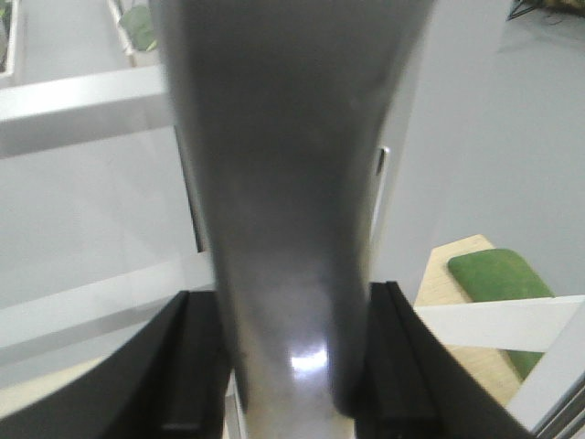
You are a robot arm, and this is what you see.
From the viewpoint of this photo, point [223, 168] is 6.5 cm away.
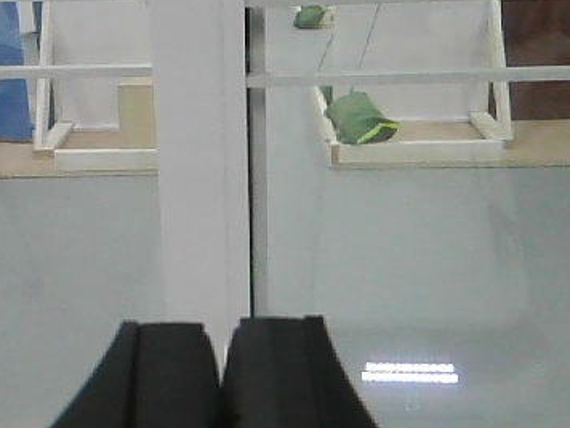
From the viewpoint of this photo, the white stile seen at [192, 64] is 63.7 cm away.
